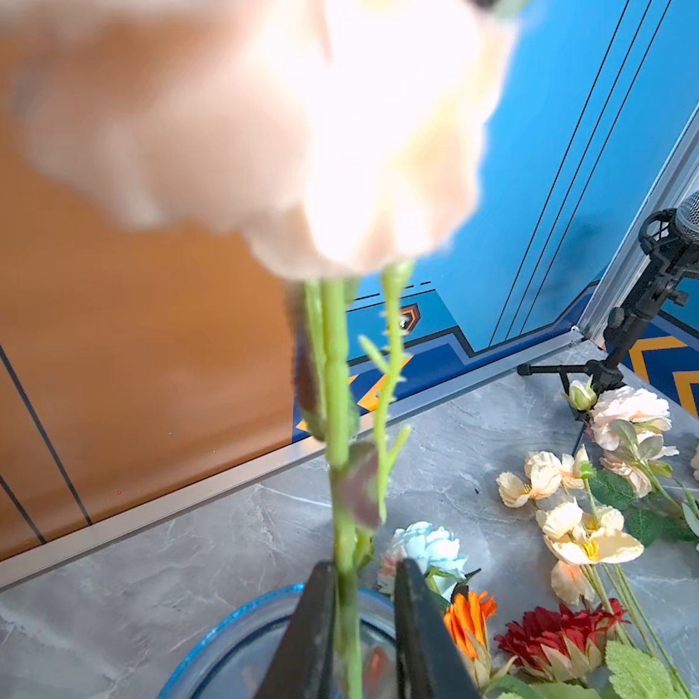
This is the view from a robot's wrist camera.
**Were the vase at column 210, row 686 moved across to the gripper's other side, would it appear right of the gripper in the image?
Options: no | yes**
yes

**Moving a pointer leftward across the image, is the stem at column 346, row 617 reached after the vase at column 210, row 686?
Options: yes | no**
no

